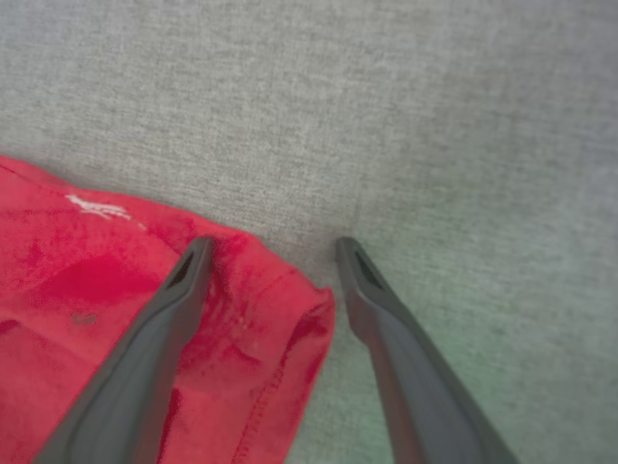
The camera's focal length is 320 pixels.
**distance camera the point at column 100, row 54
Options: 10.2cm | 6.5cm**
10.2cm

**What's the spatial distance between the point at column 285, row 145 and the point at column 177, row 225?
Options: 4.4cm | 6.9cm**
4.4cm

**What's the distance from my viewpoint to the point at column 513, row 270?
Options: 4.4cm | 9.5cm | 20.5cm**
9.5cm

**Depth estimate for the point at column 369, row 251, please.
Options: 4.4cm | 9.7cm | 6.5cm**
9.7cm

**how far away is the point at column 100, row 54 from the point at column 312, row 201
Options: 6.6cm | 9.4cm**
9.4cm

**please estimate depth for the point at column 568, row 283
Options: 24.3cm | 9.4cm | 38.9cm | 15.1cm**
9.4cm

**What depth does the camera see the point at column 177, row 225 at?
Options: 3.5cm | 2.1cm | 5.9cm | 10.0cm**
10.0cm

